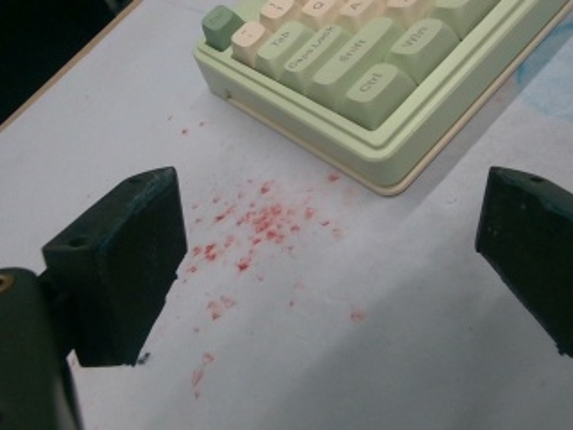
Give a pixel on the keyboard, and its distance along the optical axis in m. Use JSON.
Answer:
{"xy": [362, 72], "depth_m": 0.139}

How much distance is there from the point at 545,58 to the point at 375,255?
9.8cm

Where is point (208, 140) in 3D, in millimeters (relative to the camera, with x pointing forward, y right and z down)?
(210, -41, -40)

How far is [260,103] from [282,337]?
0.335 feet

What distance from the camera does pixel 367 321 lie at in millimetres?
119

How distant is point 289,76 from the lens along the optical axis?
15.5 cm

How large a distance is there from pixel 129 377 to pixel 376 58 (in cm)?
15.2

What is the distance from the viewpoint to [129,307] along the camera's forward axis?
0.077 meters

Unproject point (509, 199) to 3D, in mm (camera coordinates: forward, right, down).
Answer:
(86, 52, -4)

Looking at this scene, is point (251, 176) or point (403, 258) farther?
point (251, 176)

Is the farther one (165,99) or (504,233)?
(165,99)

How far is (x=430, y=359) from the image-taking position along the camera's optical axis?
10.4cm

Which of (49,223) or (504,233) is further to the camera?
(49,223)

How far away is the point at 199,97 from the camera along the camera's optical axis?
0.782ft

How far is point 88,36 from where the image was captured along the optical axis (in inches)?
58.48

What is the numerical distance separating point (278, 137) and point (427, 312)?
108 mm

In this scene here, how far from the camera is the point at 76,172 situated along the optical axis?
10.30 inches

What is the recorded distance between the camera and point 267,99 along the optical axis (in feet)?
0.534
